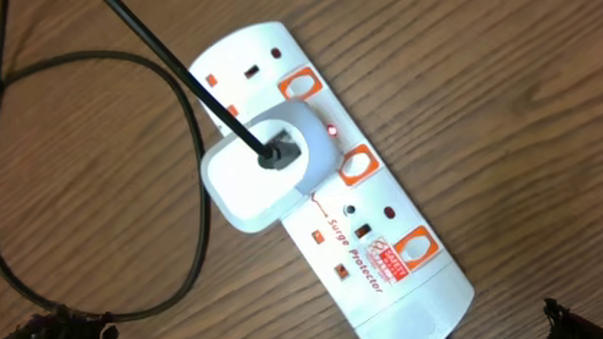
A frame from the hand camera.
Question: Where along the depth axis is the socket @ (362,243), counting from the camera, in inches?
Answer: Estimated at 9.8 inches.

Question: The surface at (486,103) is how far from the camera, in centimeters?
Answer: It's about 26.0 centimeters away.

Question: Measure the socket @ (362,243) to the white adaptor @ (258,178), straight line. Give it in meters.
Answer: It comes to 0.067 meters.

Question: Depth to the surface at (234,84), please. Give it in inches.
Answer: Close to 10.5 inches.

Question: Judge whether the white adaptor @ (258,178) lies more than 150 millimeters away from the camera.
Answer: yep

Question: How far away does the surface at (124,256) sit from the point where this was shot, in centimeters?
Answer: I'd estimate 31.0 centimeters.

